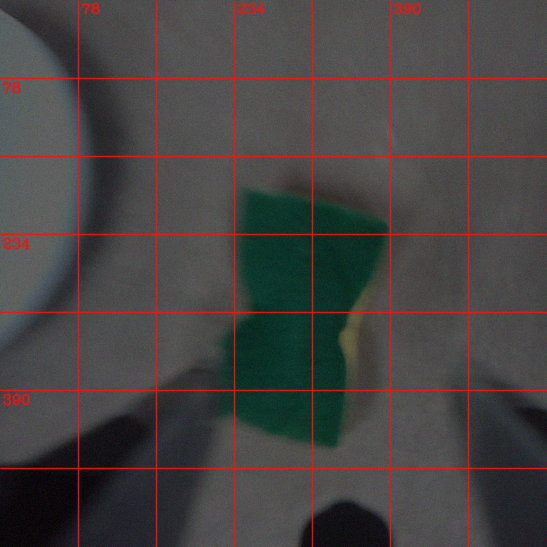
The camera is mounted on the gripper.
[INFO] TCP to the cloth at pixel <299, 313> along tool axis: 82 mm.
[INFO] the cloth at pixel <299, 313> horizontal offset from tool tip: Left 16 mm.
